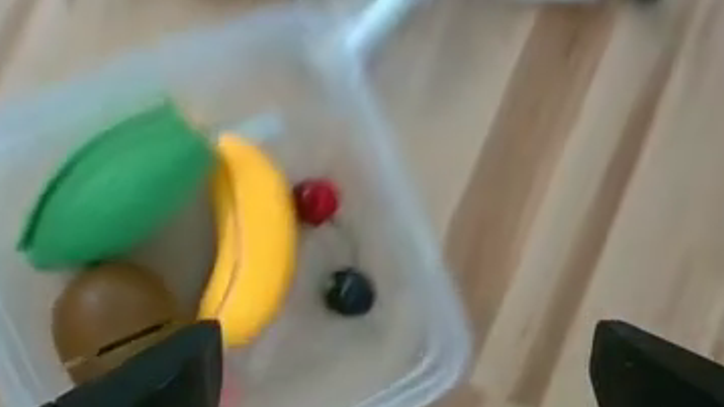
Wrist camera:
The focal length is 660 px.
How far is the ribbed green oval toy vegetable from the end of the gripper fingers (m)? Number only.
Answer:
0.184
